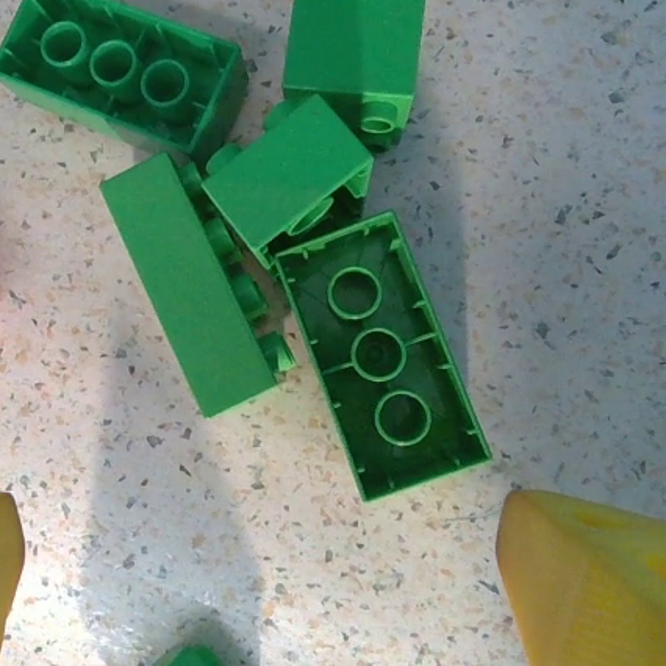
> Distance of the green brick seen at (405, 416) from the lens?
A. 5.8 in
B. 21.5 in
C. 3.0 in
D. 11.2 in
A.
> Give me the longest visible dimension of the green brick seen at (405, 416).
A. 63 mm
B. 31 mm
A.
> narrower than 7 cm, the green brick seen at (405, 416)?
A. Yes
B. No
A.
